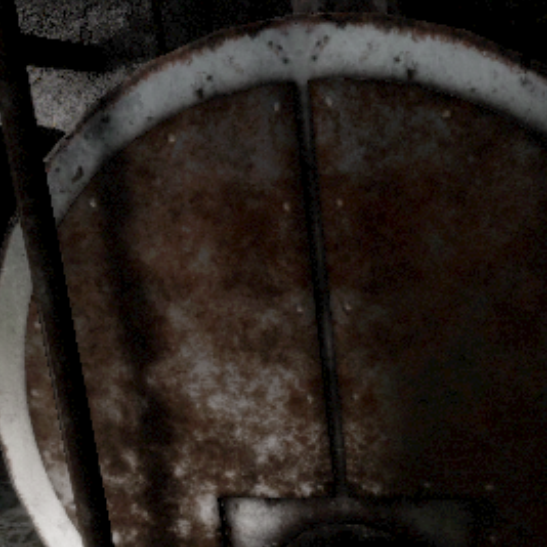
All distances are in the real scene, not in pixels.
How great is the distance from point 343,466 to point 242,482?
505mm

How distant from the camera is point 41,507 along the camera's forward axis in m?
3.73

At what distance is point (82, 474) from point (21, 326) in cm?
91

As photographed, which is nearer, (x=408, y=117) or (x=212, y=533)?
(x=408, y=117)

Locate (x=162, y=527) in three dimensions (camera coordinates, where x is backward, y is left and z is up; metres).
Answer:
(-3.50, 0.53, -1.28)

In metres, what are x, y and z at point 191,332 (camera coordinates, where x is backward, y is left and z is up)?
(-3.18, 0.36, -0.27)

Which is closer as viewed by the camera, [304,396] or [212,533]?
[304,396]

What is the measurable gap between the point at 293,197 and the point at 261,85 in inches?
19.8

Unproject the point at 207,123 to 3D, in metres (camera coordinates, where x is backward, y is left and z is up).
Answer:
(-2.91, 0.26, 0.65)

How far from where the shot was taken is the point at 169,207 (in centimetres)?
306

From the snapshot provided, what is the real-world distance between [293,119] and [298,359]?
1.08m

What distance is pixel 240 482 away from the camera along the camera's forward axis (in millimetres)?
3302

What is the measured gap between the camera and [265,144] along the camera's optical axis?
286 centimetres

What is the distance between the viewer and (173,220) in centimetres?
307

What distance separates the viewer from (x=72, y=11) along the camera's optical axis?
15.5m

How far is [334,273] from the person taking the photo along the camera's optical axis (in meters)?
2.91

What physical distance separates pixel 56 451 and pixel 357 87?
2.37 meters

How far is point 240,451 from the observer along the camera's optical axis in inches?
128

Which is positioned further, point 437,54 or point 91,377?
point 91,377

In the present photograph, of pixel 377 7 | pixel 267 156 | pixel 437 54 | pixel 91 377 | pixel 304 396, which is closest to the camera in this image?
pixel 437 54

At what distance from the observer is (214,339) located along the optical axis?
10.4 feet

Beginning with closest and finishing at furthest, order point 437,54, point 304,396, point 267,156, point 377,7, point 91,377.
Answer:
point 437,54 → point 267,156 → point 304,396 → point 91,377 → point 377,7

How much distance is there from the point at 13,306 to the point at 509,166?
247 centimetres
